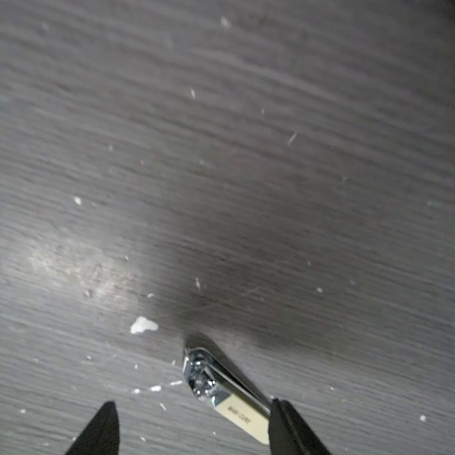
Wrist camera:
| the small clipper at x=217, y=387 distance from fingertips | 0.021 metres |
